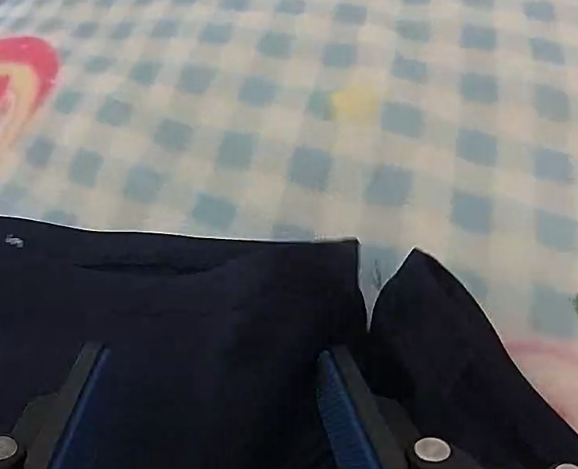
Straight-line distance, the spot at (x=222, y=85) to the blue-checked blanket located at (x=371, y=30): seventy-one millimetres.
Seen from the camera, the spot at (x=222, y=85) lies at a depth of one hundred ninety-six millimetres.
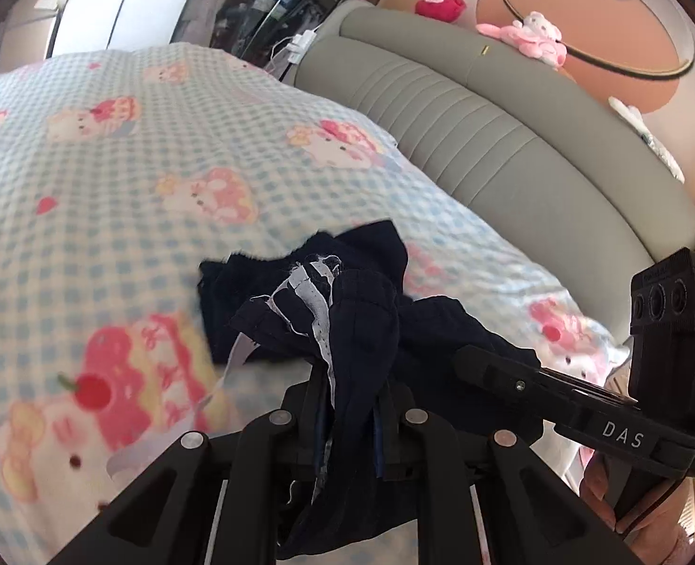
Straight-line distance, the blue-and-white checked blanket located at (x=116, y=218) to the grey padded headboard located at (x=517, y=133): seven hundred seventy-five millimetres.
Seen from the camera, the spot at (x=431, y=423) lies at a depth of seventy-six millimetres.
